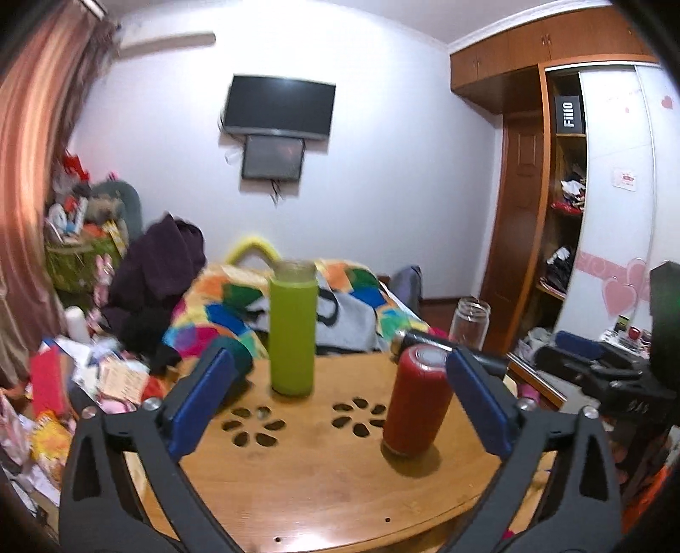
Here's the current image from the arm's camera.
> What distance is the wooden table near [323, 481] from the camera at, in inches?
Maybe 7.9 inches.
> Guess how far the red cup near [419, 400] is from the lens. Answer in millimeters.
Somewhere near 205 millimeters.
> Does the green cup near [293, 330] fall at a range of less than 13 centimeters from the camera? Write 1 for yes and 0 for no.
0
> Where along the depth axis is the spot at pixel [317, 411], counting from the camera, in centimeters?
About 30.7 centimeters from the camera.
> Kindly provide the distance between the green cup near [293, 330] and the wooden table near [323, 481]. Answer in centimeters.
18.3 centimeters
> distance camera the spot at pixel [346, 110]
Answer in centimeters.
Maybe 164.4 centimeters.
